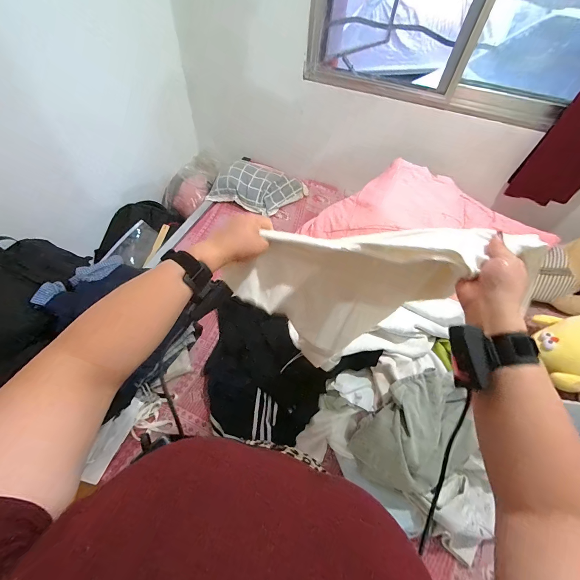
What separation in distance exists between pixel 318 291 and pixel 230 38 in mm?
1524

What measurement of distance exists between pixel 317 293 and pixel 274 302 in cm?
9.2

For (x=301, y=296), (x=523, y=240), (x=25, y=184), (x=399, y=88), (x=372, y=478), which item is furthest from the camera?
(x=399, y=88)

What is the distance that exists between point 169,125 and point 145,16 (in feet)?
1.42

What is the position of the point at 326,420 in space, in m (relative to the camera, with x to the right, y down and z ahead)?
(0.099, 0.352, 0.780)

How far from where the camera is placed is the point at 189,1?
4.070 ft

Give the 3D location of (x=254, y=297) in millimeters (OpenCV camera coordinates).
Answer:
(-61, 13, 501)

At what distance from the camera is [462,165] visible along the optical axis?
53.14 inches

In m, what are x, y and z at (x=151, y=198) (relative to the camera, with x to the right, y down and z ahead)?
(-0.758, -0.499, 1.584)

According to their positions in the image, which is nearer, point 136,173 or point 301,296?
point 301,296

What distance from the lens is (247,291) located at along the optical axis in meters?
0.48

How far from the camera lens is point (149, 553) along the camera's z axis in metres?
0.24

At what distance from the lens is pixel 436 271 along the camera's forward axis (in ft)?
1.68

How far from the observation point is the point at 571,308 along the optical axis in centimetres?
126.8

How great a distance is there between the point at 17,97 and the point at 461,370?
1.24 metres

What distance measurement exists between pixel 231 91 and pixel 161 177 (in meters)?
0.60

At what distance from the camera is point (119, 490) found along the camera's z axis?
0.25 metres

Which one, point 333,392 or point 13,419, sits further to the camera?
point 333,392

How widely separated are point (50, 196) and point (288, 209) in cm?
97.0

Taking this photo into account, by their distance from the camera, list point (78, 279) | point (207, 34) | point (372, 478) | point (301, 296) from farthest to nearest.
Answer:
point (207, 34) > point (78, 279) > point (372, 478) > point (301, 296)

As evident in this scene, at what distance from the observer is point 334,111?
153.2cm

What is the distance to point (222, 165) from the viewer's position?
5.889 feet

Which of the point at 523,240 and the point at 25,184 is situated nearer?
the point at 523,240
